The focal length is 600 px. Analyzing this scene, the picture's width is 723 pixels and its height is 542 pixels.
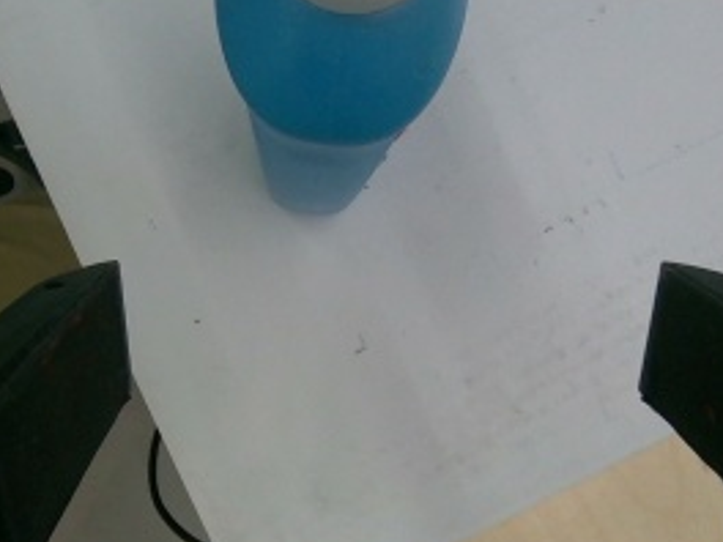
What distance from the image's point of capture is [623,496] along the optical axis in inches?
11.65

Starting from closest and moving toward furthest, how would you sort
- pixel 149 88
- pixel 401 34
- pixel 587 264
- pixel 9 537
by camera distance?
pixel 9 537, pixel 401 34, pixel 149 88, pixel 587 264

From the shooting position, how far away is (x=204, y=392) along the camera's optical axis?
27.4 centimetres

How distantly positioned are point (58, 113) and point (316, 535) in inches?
9.06

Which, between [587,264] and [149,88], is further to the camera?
[587,264]

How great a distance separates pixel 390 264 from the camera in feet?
0.93

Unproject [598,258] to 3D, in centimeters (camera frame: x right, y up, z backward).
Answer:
(11.4, 0.6, -29.4)

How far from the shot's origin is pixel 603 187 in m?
0.29

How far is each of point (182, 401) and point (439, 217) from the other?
0.485 ft

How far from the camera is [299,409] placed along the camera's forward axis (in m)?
0.28

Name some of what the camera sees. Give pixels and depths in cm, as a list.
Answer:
- bottle [338, 61]: 11.1 cm

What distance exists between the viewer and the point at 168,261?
272mm

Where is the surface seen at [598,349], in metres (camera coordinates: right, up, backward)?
(0.114, -0.037, -0.295)

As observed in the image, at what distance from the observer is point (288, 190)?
21.4cm

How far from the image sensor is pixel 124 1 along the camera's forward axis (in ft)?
0.88

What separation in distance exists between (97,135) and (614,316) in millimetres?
261

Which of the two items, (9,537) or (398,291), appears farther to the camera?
(398,291)

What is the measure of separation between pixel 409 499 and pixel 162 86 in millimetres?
226
